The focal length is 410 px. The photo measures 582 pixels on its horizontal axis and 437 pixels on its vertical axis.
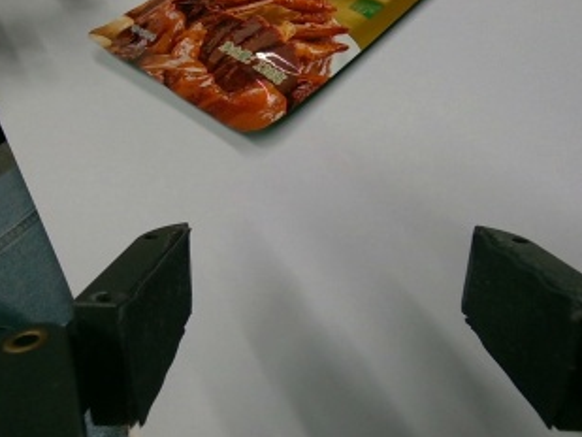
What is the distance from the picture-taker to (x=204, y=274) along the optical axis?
0.490 ft

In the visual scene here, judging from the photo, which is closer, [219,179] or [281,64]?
[219,179]

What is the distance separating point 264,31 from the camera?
0.209 m

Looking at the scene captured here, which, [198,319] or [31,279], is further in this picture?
[31,279]

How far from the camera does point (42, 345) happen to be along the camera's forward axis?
61mm

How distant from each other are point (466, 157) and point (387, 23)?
0.091m

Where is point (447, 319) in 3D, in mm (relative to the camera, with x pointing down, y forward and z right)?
(30, 121, 46)

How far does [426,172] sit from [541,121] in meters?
0.047

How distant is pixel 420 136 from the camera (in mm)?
161

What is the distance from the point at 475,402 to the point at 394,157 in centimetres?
8.9

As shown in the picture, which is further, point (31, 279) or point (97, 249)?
point (31, 279)

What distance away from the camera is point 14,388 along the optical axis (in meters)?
0.053

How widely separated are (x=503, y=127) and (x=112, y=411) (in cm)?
15.6

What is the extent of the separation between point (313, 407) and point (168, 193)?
0.349 ft

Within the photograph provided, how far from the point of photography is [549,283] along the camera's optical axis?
6.9cm

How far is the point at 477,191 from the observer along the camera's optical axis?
0.467ft

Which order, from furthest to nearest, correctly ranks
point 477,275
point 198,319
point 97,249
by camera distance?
point 97,249, point 198,319, point 477,275

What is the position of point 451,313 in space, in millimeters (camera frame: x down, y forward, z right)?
(28, 122, 48)

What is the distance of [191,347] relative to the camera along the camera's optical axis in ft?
0.442

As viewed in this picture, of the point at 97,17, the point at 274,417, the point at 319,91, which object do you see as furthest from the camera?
the point at 97,17

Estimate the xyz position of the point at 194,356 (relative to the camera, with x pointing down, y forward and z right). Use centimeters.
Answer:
(4.5, 13.3, -3.1)

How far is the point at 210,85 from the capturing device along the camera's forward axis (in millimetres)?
199

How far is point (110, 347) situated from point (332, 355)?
0.075 metres
